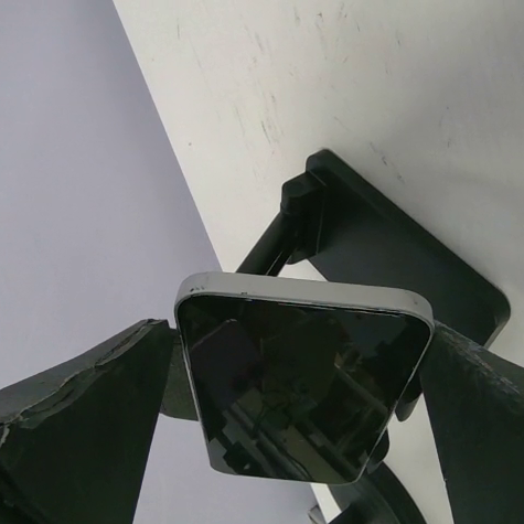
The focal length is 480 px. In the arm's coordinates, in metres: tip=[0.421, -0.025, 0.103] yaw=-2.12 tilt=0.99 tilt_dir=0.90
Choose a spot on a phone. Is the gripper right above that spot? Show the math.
Phone: at (305, 350)
Spot straight below the gripper: (292, 328)
Gap right in the picture ≈ 0.014 m
Gap up in the picture ≈ 0.006 m, after correcting for the viewing angle (in raw pixels, the point is below the landing spot)
Picture right, in the arm's axes = (cos(yaw), sin(yaw)) = (cos(-2.12), sin(-2.12)) = (-0.522, -0.853)
Picture up, in the arm's axes = (-sin(yaw), cos(yaw)) = (0.853, -0.522)
Move = gap right * picture right + gap up * picture up = 0.014 * (-0.522, -0.853) + 0.006 * (0.853, -0.522) = (-0.002, -0.015) m
Target = tip + move = (0.421, -0.025) + (-0.002, -0.015) = (0.419, -0.040) m
Length of the move = sqrt((-0.002)^2 + (-0.015)^2) = 0.015 m
Lined up (within 0.02 m)? 0.015 < 0.02, so yes
